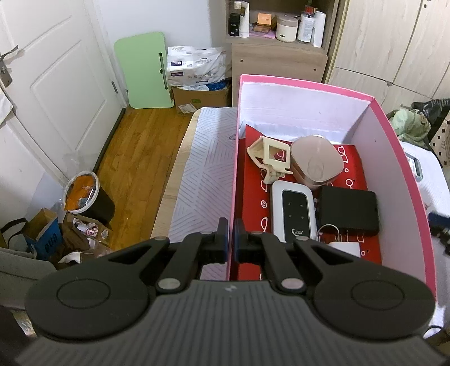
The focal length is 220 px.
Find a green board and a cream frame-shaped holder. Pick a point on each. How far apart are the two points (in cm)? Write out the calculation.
Green board: at (146, 71), depth ≈ 114.9 cm
Cream frame-shaped holder: at (270, 159), depth ≈ 26.7 cm
Offset in the image plane ≈ 83.4 cm
Depth offset = 114.9 − 26.7 = 88.2 cm
Total distance = √(offset in the image plane² + depth offset²) = √(83.4² + 88.2²) = 121.4 cm
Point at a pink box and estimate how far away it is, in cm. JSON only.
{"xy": [398, 157], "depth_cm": 21.3}
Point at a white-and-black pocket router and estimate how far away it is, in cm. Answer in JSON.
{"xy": [293, 212], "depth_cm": 24.8}
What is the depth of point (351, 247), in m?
0.230
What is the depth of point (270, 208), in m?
0.254
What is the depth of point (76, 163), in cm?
92.9
